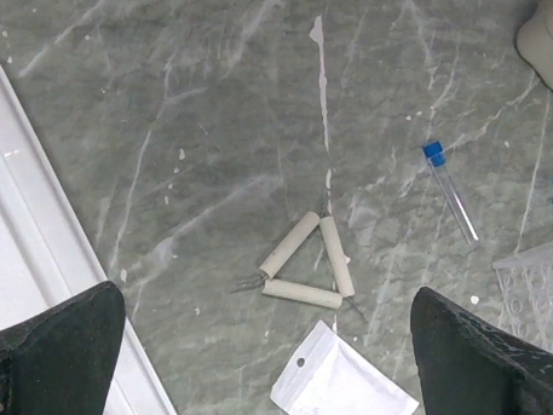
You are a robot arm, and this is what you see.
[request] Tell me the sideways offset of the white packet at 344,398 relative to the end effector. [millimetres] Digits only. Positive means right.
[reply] +43
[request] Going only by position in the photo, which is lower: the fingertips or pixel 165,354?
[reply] pixel 165,354
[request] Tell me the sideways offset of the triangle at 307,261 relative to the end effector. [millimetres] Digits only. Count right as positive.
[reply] +19
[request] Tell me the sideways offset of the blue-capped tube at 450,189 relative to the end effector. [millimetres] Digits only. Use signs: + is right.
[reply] +129
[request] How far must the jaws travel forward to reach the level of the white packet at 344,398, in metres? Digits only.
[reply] 0.052
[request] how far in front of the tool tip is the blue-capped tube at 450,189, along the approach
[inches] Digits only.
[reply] 7.8
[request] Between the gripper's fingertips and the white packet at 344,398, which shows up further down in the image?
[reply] the white packet at 344,398
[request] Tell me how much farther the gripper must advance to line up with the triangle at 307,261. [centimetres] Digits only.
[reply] 12.7
